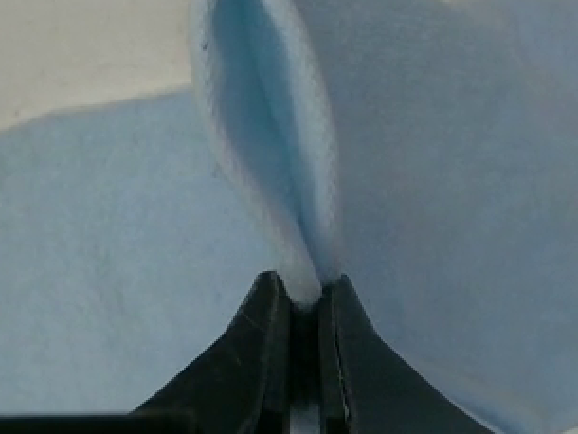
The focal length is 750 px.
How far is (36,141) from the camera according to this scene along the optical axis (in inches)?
15.59

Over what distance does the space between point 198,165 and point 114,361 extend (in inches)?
4.50

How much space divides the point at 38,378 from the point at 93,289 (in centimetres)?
6.2

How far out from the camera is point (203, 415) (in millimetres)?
81

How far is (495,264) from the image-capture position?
309 mm

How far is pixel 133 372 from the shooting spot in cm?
39.5

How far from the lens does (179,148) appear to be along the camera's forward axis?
1.232 feet

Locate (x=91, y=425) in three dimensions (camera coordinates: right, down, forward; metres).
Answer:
(-0.009, 0.010, 0.035)

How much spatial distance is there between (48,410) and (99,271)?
0.280 ft

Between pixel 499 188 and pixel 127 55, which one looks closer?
pixel 499 188

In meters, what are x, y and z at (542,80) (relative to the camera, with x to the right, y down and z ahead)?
(0.109, -0.059, 0.315)

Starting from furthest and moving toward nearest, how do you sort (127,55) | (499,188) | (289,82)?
(127,55)
(499,188)
(289,82)

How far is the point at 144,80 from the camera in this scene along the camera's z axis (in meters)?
0.376

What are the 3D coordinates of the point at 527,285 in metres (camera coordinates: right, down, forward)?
(0.102, 0.029, 0.315)

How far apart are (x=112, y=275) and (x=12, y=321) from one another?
0.221ft

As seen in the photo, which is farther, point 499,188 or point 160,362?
point 160,362

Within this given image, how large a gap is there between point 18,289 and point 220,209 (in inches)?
4.95

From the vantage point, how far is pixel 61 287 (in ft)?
1.317

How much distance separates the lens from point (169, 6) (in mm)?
369

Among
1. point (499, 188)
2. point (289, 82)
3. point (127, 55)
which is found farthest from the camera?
point (127, 55)

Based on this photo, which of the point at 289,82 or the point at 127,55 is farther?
the point at 127,55

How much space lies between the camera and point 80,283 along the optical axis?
39.8cm
